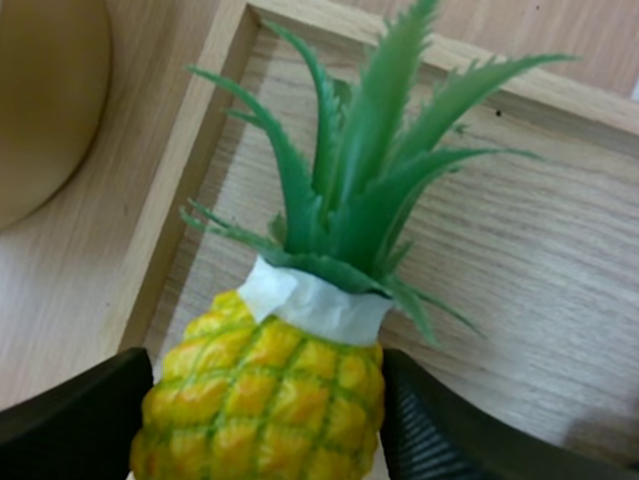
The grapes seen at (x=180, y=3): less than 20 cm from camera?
grapes not found
